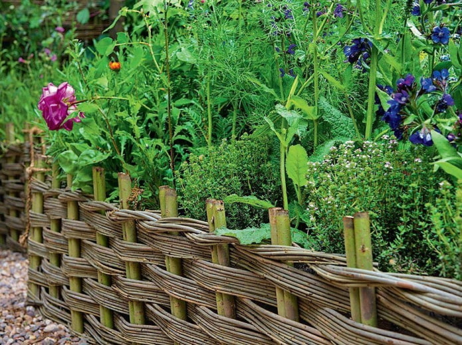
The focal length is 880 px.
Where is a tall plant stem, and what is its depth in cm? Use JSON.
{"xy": [169, 92], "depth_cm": 171.1}
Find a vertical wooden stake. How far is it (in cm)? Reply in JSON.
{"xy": [102, 241], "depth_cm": 189.2}
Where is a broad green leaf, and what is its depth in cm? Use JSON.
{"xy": [261, 234], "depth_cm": 146.3}
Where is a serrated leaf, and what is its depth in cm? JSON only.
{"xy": [248, 201], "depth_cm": 149.2}
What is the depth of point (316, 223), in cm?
142.5
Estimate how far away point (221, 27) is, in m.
1.708
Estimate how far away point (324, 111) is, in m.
1.573
